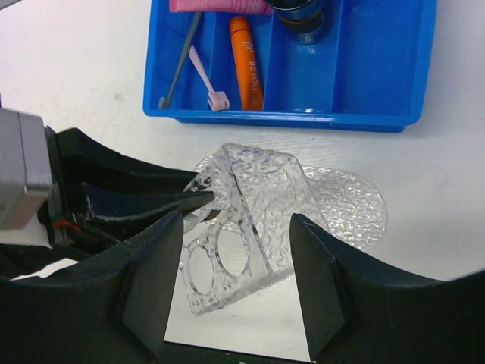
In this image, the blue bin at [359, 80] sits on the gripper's right.
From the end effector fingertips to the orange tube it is 34.7cm.
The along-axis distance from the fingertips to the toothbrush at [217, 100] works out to 23.0cm.
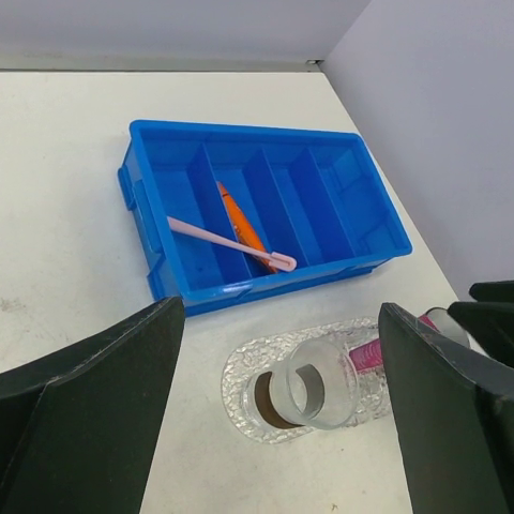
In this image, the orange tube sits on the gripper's left.
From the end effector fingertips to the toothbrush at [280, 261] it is 29.6cm.
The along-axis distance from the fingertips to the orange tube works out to 26.3cm.
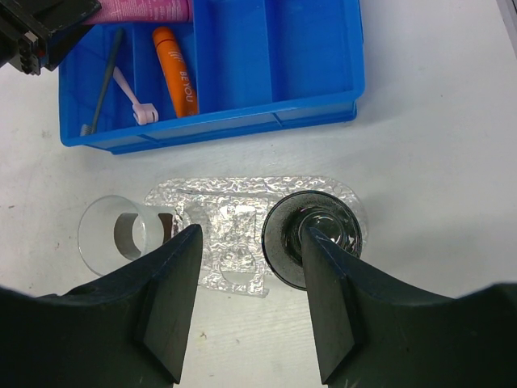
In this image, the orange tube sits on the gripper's left.
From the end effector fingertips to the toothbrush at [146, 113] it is 23.9cm.
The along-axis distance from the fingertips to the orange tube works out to 26.1cm.
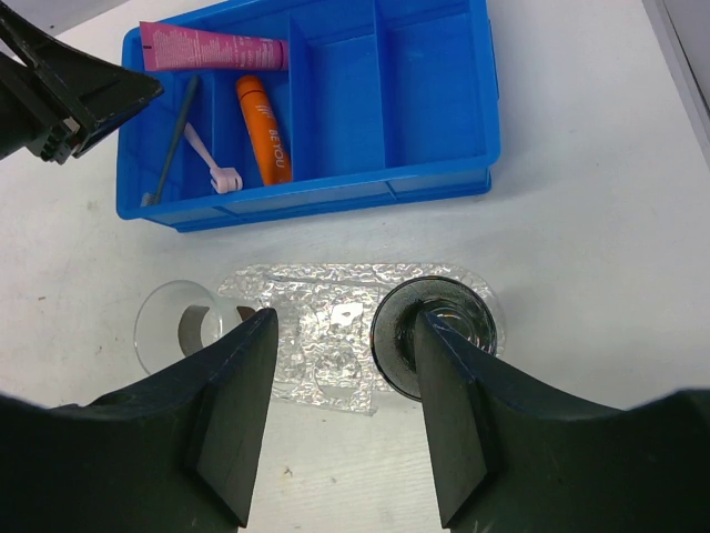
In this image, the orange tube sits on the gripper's left.
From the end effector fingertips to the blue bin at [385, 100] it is 30.2cm.
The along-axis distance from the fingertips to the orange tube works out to 28.1cm.
